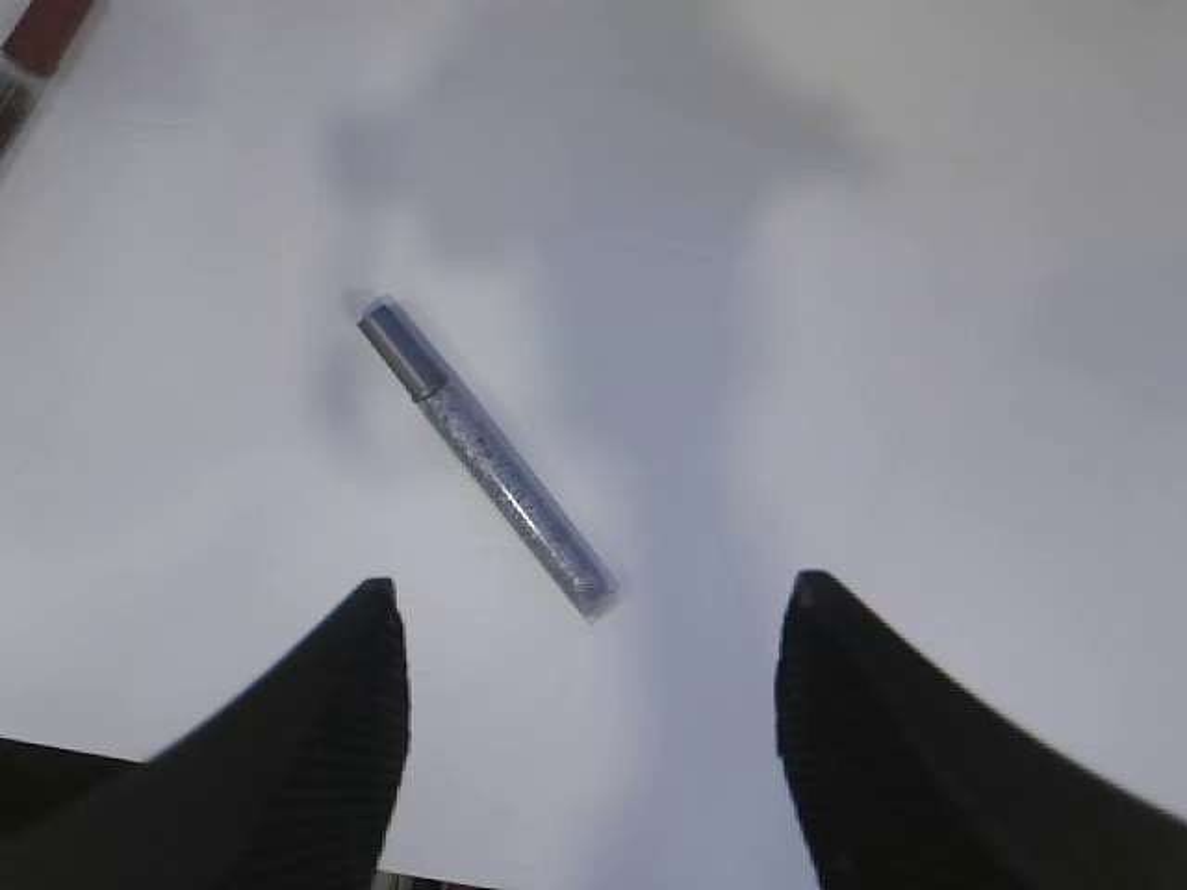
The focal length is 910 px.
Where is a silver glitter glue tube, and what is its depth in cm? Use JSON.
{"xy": [431, 381], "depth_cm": 29.7}
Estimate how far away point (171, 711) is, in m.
0.315
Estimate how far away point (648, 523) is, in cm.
32.2
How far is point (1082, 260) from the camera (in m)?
0.323
